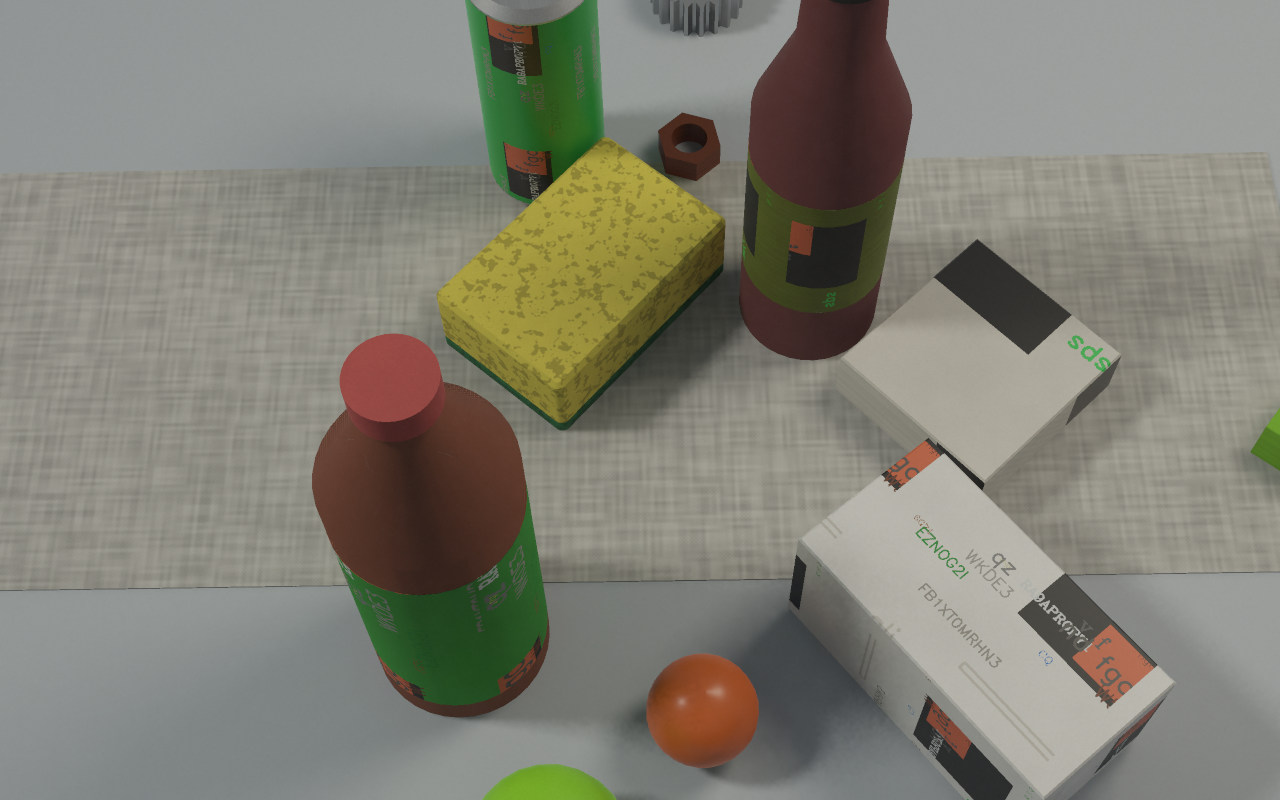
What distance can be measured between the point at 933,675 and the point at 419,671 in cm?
18.7

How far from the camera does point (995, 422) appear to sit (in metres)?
0.735

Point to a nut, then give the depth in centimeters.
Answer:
[685, 133], 83.2 centimeters

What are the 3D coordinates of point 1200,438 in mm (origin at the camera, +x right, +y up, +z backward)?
(236, -16, -761)

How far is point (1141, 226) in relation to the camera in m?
0.812

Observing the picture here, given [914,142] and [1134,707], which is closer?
[1134,707]

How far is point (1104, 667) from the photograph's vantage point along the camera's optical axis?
2.108 ft

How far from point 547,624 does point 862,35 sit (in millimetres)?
259

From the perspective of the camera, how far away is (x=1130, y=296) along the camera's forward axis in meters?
0.795

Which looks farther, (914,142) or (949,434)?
(914,142)

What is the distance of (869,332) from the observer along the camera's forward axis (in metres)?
0.788

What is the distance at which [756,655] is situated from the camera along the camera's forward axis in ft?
2.364

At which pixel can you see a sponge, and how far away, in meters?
(582, 282), 0.756 meters

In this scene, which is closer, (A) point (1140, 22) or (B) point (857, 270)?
(B) point (857, 270)

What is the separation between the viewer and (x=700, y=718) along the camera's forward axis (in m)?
0.666

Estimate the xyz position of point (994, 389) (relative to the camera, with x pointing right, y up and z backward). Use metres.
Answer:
(0.145, 0.004, -0.742)

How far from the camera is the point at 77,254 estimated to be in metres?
0.814

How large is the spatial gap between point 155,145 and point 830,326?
0.329 meters

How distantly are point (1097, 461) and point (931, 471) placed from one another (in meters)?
0.112
